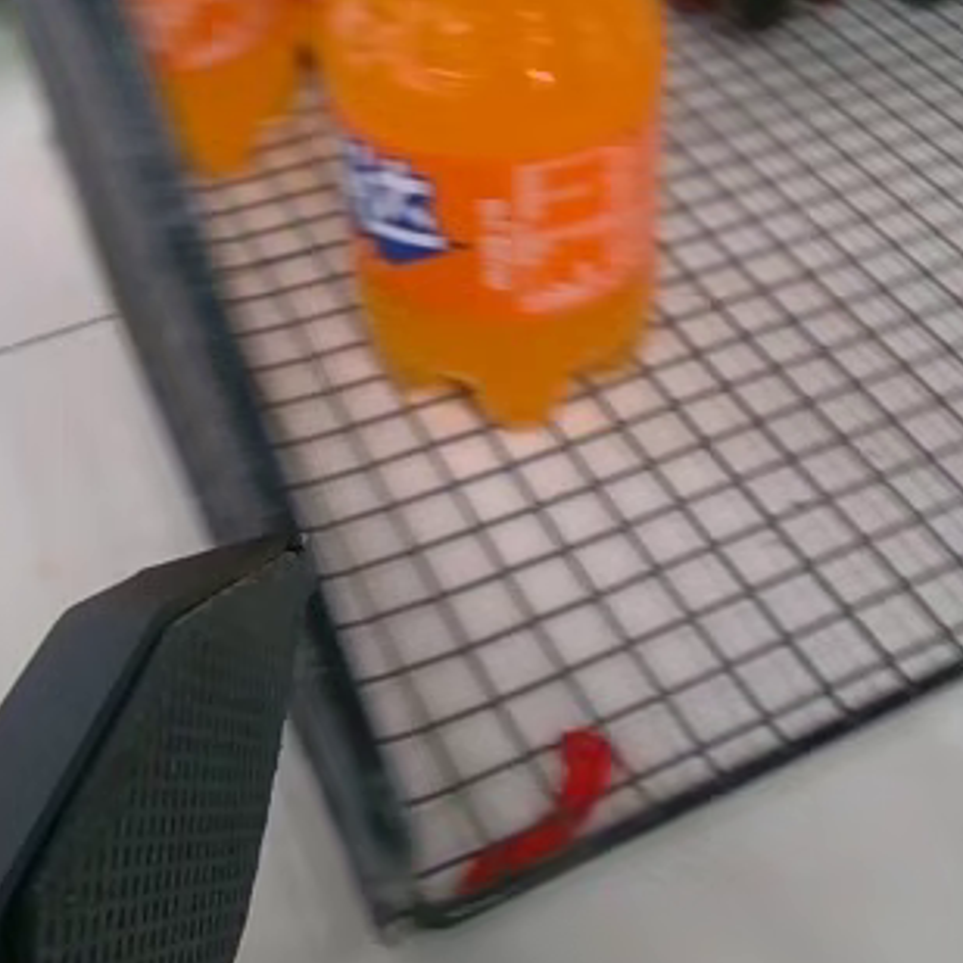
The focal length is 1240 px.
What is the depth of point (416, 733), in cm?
20.6
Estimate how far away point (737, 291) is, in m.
0.286
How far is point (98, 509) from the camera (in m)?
0.239
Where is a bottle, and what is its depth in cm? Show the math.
Location: (490, 48)
Edges: (322, 62), (662, 62)
Apparent size = 662 - 322 = 340 px
True size ≈ 5.8 cm
Depth = focal length × true size / apparent size = 1240 × 5.8 / 340 = 21.2 cm
